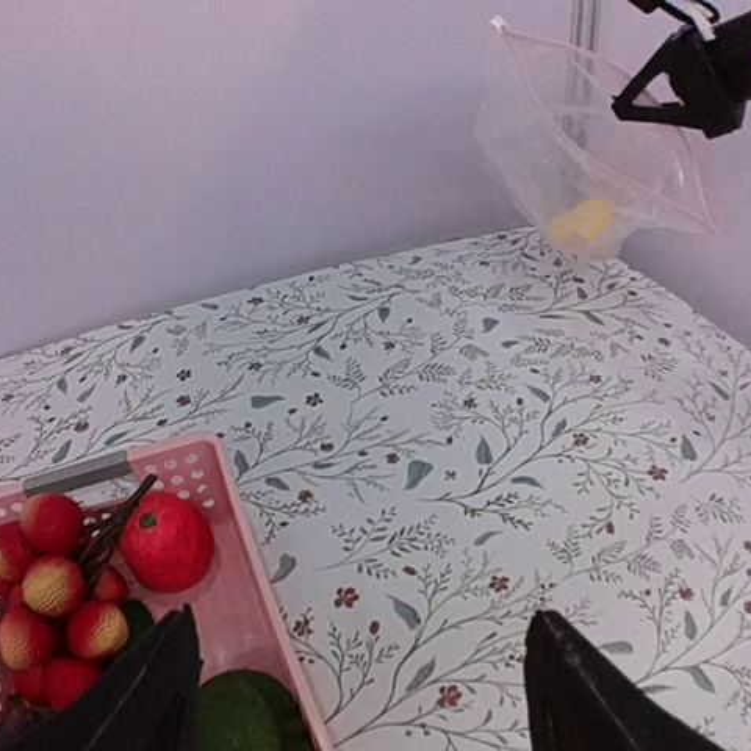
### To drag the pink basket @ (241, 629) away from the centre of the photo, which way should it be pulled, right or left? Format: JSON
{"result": "left"}

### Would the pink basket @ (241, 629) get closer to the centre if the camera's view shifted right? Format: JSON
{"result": "no"}

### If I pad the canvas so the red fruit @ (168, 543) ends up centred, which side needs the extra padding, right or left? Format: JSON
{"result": "left"}

